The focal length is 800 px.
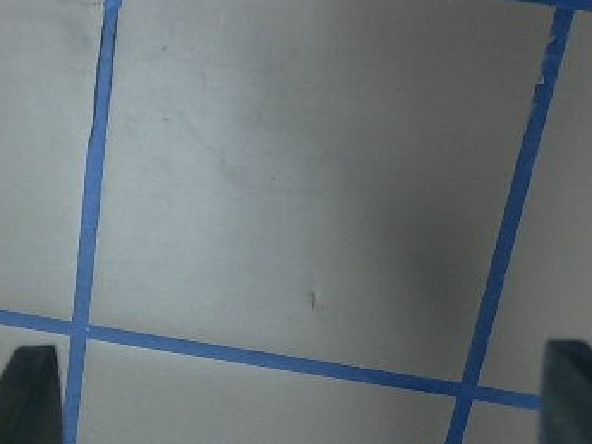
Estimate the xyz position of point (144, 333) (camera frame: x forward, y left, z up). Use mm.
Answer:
(490, 92, -68)

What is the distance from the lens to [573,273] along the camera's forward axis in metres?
0.477

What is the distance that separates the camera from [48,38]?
426mm

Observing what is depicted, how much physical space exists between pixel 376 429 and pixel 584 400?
0.395 metres

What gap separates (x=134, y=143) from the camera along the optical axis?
448 mm

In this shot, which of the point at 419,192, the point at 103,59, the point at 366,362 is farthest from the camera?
the point at 366,362

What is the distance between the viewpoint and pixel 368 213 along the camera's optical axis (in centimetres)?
46.3

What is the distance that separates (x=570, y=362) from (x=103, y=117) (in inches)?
13.80

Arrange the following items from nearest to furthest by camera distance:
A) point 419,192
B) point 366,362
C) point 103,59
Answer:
1. point 103,59
2. point 419,192
3. point 366,362

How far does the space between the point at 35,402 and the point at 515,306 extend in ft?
1.297

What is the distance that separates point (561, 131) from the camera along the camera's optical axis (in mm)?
447

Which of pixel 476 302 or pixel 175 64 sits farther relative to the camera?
pixel 476 302

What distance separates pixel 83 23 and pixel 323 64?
132 mm

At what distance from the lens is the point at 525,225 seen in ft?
1.530

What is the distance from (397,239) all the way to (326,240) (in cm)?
4.0

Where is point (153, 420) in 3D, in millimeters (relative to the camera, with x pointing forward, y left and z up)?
(510, 90, -125)

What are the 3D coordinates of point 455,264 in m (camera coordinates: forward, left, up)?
(0.475, -0.092, -0.024)

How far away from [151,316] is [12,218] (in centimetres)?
10.1

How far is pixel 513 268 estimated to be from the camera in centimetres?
47.5

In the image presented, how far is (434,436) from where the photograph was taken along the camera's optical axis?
20.26 inches

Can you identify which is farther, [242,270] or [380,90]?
[242,270]

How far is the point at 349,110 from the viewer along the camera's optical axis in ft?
1.451

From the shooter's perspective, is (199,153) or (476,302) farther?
(476,302)
